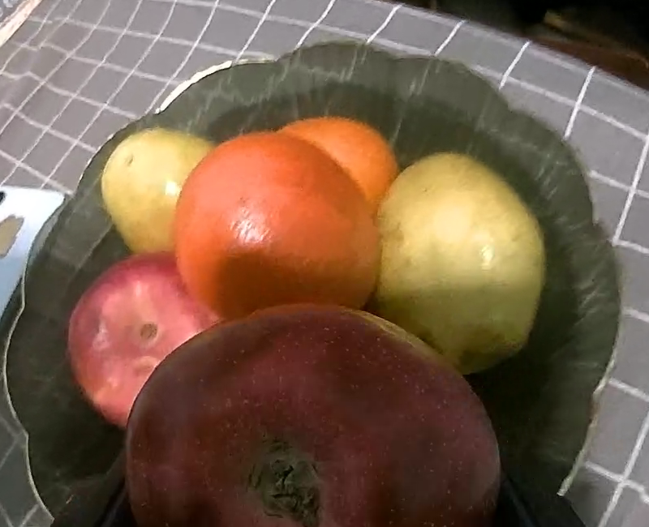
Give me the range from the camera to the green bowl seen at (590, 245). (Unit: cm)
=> Approx. 15.4 cm.
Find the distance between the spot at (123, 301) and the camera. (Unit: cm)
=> Approx. 16.1 cm.
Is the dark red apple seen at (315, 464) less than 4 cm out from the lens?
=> Nope.
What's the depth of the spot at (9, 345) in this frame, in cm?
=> Approx. 18.3 cm.
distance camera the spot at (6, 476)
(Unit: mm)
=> Approx. 192 mm.
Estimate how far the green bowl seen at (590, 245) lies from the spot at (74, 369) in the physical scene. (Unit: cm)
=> Approx. 18.7 cm.
